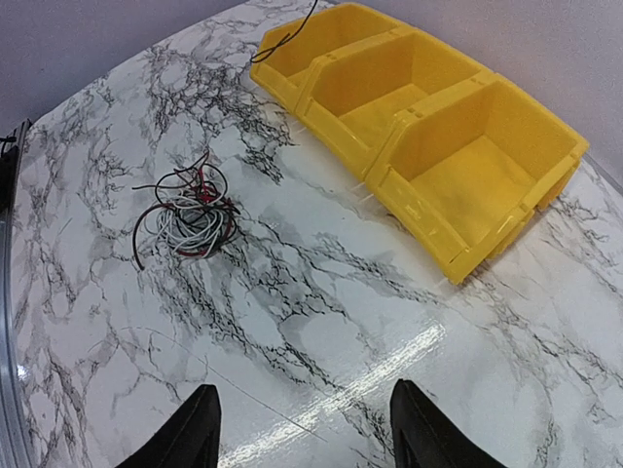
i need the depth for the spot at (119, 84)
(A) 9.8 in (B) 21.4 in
(B) 21.4 in
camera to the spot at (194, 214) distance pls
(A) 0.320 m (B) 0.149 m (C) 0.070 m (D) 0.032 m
(A) 0.320 m
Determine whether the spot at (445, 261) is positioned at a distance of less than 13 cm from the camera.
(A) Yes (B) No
(B) No
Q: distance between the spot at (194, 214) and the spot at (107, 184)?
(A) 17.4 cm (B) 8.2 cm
(A) 17.4 cm
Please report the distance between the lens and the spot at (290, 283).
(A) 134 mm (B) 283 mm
(B) 283 mm
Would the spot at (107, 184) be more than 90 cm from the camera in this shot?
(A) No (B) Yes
(A) No
